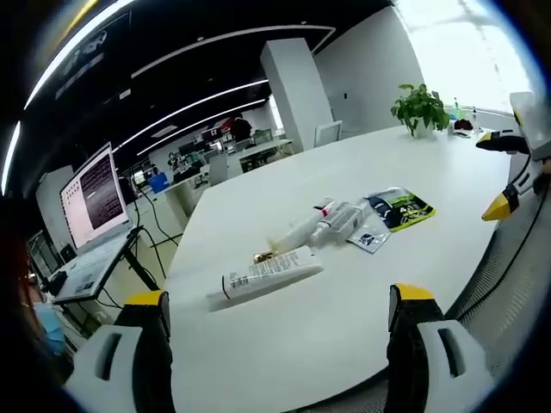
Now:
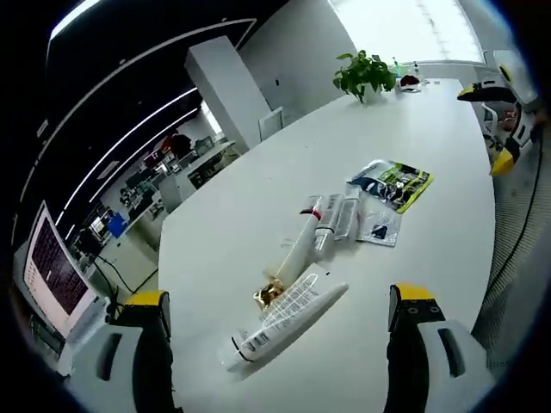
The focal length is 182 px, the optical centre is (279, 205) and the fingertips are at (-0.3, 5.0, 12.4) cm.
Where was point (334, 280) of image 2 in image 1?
[314, 261]
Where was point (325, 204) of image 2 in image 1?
[335, 207]
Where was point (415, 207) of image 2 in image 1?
[407, 231]
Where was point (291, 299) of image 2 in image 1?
[277, 263]
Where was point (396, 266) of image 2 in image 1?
[367, 267]
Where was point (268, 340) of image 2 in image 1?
[247, 283]
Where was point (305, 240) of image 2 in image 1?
[307, 227]
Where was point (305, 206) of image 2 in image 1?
[319, 203]
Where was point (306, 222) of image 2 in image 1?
[314, 214]
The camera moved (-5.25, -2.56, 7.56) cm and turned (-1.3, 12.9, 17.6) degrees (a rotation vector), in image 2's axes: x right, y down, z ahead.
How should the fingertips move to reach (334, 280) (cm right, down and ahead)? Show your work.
Same point in image 1: (314, 261)
Lens distortion: small
Without the rotation = (314, 261) rotated by (1.3, -12.9, -17.6) degrees = (287, 249)
Parallax in x = 287 - 334 = -47 px
Pixels from centre = 287 - 279 = 8 px
Depth = (focal length * move right - pixels from centre * move ahead) / parallax = (182 * (-5.25) - 8 * 7.56) / (-47) = (-955.5 - 60.48) / (-47) = -1015.98 / (-47) = 21.6 cm
Right of the camera ~ 7.2 cm
Down from the camera ~ 9.9 cm
From the fingertips = (right, down, depth) - fingertips = (7.2, 9.9, 21.6) - (-0.3, 5.0, 12.4) = (7.5, 4.9, 9.2) cm
Between the fingers? no
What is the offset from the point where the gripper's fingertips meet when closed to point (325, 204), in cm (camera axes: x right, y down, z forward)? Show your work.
Same point in image 1: (335, 207)
Lens distortion: small
Without the rotation = (335, 207) rotated by (1.3, -12.9, -17.6) degrees = (290, 193)
Parallax in x = 290 - 325 = -35 px
Pixels from centre = 290 - 279 = 11 px
Depth = (focal length * move right - pixels from centre * move ahead) / parallax = (182 * (-5.25) - 11 * 7.56) / (-35) = (-955.5 - 83.16) / (-35) = -1038.66 / (-35) = 29.7 cm
Right of the camera ~ 7.7 cm
Down from the camera ~ -0.2 cm
From the fingertips = (right, down, depth) - fingertips = (7.7, -0.2, 29.7) - (-0.3, 5.0, 12.4) = (8.0, -5.2, 17.3) cm
Between the fingers? no
